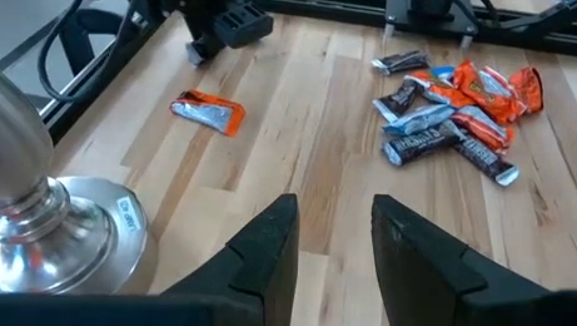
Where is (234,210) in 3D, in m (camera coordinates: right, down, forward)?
(-0.046, 0.040, 0.353)

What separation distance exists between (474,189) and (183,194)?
0.27m

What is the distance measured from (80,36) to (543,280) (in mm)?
553

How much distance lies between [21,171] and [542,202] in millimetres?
405

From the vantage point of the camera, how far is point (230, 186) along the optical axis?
371mm

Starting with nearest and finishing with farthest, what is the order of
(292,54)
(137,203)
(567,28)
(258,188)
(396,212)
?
(396,212), (137,203), (258,188), (292,54), (567,28)

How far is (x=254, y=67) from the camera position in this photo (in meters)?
0.50

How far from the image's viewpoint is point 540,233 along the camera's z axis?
13.53 inches

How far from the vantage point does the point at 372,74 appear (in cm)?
49.5

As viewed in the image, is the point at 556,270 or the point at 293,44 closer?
the point at 556,270

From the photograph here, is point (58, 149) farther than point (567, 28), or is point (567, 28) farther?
point (567, 28)

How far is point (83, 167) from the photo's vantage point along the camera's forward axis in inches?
15.00

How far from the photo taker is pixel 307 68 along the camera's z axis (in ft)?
1.64

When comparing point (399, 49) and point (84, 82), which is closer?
point (84, 82)

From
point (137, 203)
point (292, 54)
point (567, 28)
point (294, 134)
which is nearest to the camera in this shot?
point (137, 203)

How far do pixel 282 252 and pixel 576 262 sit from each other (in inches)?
13.89

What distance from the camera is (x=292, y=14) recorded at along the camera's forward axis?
0.59 m

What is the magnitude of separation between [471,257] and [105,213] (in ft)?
0.93

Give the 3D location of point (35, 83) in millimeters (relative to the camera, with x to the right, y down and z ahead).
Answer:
(-1168, -368, 1882)

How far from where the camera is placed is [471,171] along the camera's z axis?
1.281ft

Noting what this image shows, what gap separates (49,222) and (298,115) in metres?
0.26

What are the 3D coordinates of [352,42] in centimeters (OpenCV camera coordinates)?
(8.7, -16.5, 54.5)

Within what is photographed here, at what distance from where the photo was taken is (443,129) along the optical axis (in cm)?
41.0
